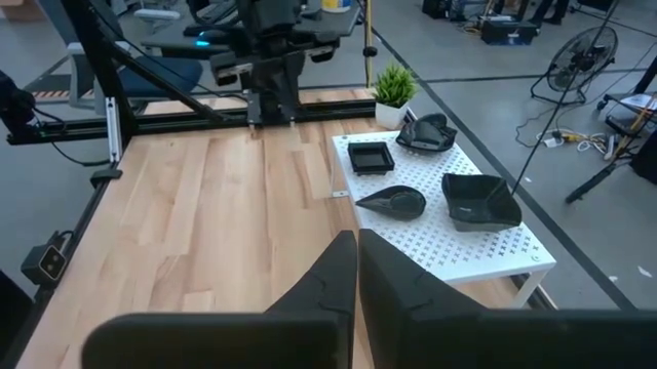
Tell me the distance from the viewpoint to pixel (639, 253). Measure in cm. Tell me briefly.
Relative to the camera, pixel (639, 253) sits at a depth of 168.7 cm.

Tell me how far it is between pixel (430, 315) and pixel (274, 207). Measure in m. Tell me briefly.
A string stretched from pixel (430, 315) to pixel (274, 207) would measure 0.614 m.

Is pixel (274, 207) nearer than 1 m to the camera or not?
yes

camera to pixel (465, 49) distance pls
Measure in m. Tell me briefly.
Pixel (465, 49) has a depth from the camera of 3.893 m.

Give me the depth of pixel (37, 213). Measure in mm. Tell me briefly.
Pixel (37, 213) has a depth from the camera of 642 mm.

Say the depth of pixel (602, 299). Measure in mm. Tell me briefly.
From where the picture was taken, pixel (602, 299) is about 1490 mm away.

